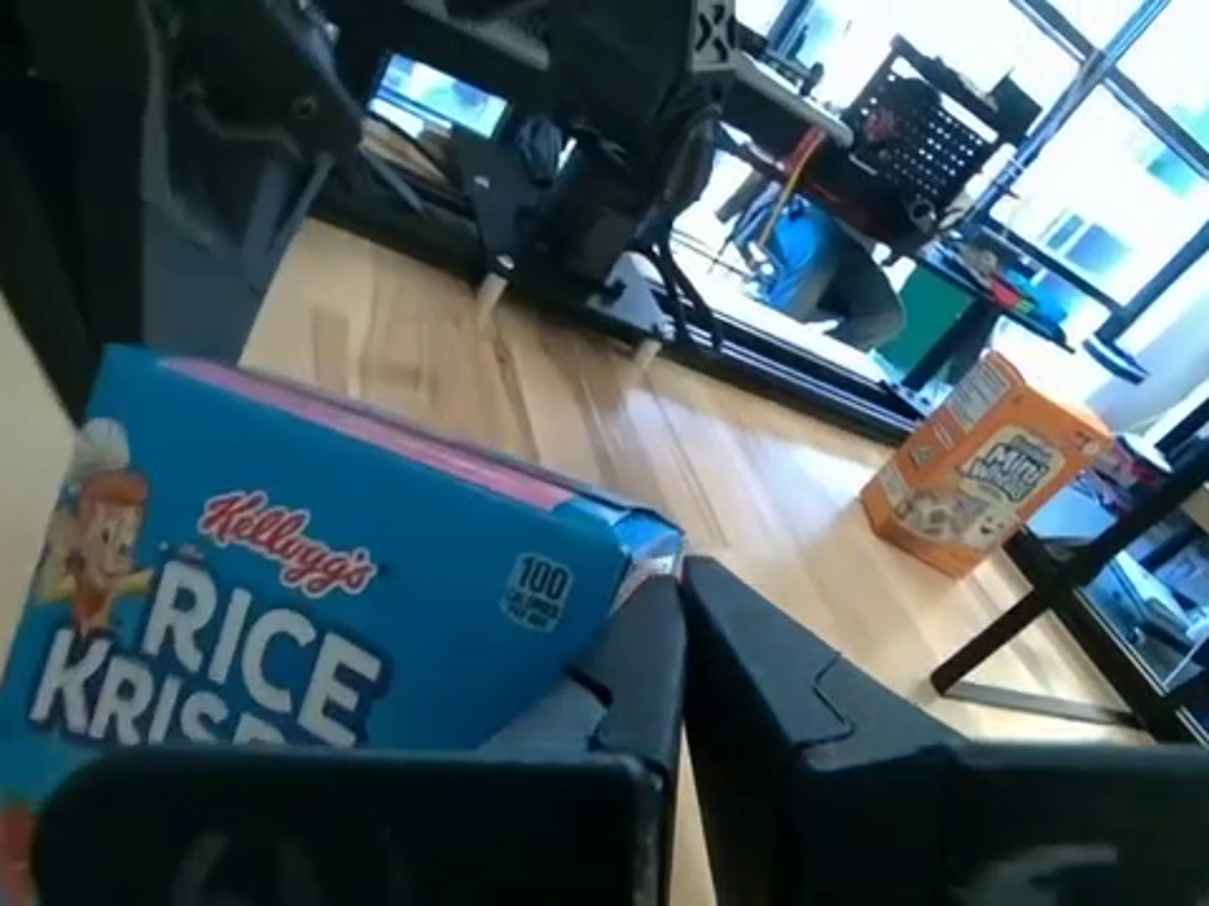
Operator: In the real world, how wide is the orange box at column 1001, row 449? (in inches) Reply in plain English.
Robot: The breadth of the orange box at column 1001, row 449 is about 3.2 inches.
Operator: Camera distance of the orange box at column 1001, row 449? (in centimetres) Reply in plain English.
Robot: The orange box at column 1001, row 449 has a depth from the camera of 46.0 centimetres.
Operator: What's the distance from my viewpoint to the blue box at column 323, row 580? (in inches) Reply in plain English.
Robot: The blue box at column 323, row 580 appears at a camera distance of 3.9 inches.
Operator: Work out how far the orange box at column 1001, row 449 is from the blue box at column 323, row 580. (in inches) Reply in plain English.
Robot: A straight line from the orange box at column 1001, row 449 to the blue box at column 323, row 580 would be 17.8 inches long.
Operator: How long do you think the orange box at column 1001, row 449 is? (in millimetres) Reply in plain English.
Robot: The estimate for the length of the orange box at column 1001, row 449 is 120 millimetres.
